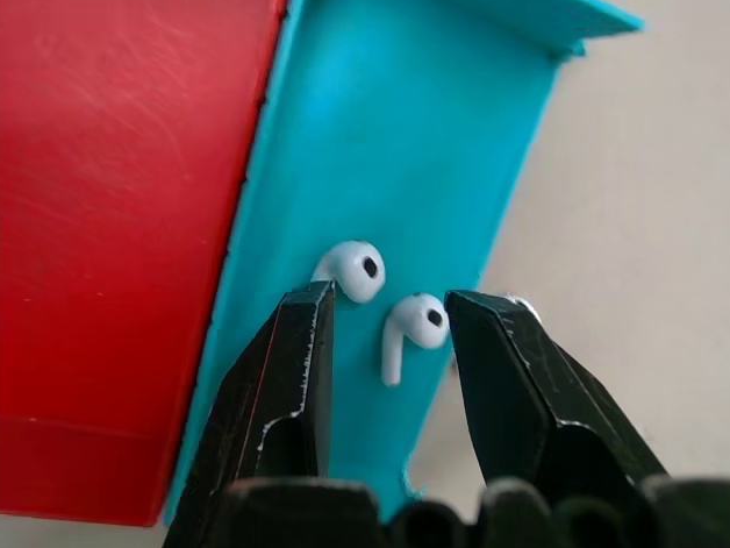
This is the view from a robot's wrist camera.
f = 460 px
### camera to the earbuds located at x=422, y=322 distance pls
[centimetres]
13cm

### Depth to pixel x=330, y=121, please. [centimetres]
11cm

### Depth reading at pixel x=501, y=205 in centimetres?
13cm

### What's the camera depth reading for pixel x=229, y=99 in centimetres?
11cm

